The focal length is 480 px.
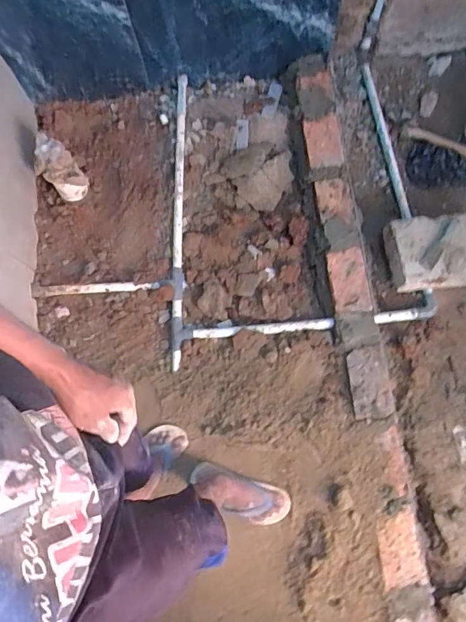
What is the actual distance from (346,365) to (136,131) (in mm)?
1041

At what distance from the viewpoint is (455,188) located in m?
1.571

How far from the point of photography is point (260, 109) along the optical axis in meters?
1.612

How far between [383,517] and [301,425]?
30.6 centimetres

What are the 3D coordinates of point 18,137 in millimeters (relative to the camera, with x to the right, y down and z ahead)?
(-641, -518, 1437)

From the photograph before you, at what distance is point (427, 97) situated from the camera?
1.642m

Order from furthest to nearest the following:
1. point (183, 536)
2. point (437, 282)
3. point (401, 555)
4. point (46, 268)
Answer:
point (46, 268)
point (437, 282)
point (401, 555)
point (183, 536)

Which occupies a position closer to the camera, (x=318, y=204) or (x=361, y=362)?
(x=361, y=362)

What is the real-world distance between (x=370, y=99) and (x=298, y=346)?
0.873 meters

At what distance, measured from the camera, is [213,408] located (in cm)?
131.8

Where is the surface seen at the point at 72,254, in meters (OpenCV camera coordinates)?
(-0.507, -0.177, 1.518)

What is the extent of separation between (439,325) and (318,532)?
0.682 metres

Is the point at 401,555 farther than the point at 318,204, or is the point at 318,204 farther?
the point at 318,204

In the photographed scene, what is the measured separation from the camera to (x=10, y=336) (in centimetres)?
44.6

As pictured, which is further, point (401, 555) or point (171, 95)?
point (171, 95)

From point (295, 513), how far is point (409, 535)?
0.960 feet

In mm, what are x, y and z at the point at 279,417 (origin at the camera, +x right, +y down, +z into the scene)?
(125, 286, 1288)

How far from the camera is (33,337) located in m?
0.467

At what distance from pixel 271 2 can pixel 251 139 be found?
0.384m

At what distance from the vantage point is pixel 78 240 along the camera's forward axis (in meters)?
1.539

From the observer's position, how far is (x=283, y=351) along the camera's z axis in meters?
1.373

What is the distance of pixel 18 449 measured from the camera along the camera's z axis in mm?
256

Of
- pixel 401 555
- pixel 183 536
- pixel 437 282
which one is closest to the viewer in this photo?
pixel 183 536
